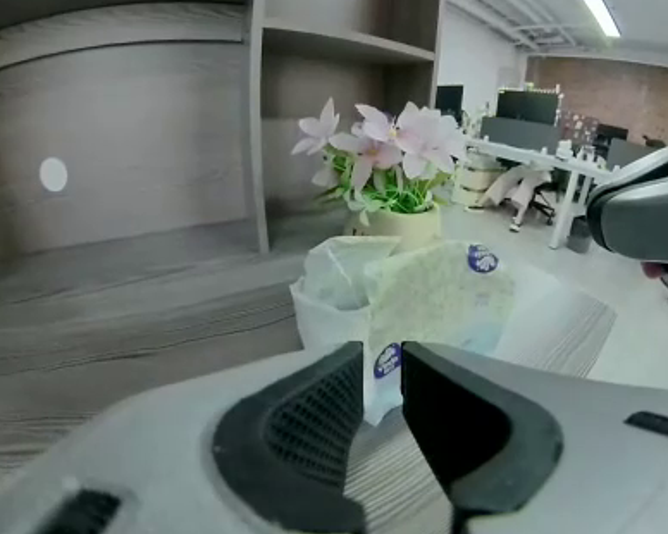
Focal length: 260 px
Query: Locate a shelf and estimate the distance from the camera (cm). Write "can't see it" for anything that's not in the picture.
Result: (x=260, y=38), 20.3 cm
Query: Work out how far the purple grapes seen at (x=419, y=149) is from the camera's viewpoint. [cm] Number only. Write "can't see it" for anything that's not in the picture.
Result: can't see it
